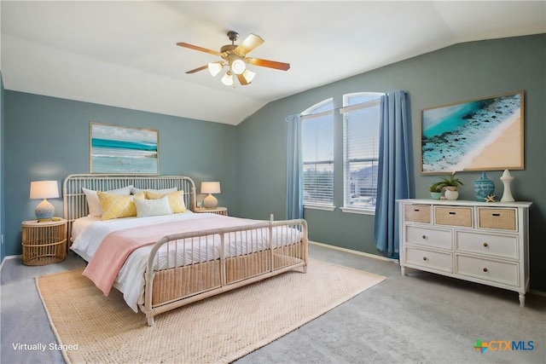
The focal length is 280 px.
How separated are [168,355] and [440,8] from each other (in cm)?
368

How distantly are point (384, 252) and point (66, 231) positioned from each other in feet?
15.5

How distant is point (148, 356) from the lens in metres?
1.84

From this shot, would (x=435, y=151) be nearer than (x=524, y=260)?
No

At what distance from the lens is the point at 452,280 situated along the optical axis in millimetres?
3199

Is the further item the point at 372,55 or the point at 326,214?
the point at 326,214

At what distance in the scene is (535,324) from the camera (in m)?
2.24

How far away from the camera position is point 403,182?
12.3ft

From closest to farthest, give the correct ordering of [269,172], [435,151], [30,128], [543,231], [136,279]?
[136,279], [543,231], [435,151], [30,128], [269,172]

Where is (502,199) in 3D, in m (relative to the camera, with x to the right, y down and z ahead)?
(2.37, 0.18, 2.86)

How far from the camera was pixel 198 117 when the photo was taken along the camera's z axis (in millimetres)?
5918

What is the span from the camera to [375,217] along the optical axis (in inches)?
160

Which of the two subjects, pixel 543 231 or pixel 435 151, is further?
pixel 435 151

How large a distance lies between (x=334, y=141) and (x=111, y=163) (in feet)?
12.8

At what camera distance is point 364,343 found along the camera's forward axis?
6.59 feet

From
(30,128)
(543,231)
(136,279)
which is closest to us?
(136,279)

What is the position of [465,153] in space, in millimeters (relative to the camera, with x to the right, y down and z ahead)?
(2267, -342, 3273)

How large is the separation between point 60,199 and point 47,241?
2.28 feet

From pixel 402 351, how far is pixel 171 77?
4.61 m

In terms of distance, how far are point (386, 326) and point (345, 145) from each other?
295 centimetres

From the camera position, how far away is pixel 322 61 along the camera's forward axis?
3.87 metres

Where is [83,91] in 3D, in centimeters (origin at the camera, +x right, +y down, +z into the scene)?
(-298, -142, 436)

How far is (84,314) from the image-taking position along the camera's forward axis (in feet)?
7.93
